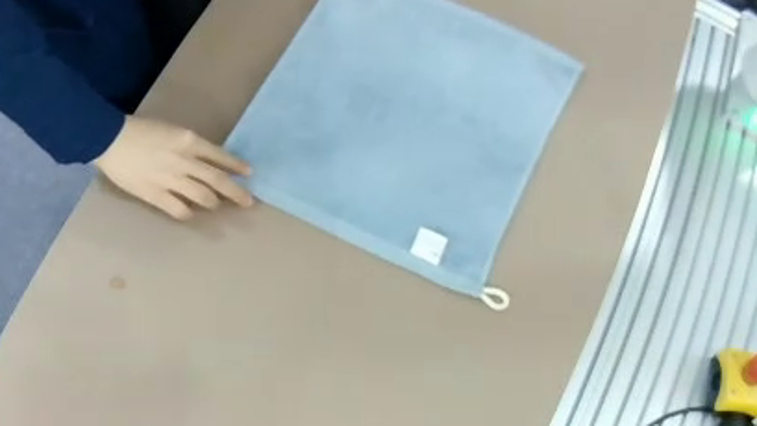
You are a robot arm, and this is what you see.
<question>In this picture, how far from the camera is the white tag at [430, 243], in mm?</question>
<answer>That's 725 mm.</answer>
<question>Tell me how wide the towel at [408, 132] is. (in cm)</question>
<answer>About 33.4 cm, judging by the image.</answer>
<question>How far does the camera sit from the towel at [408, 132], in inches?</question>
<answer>Roughly 29.9 in.</answer>
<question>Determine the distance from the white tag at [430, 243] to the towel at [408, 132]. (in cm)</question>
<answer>Straight line: 13.8 cm.</answer>
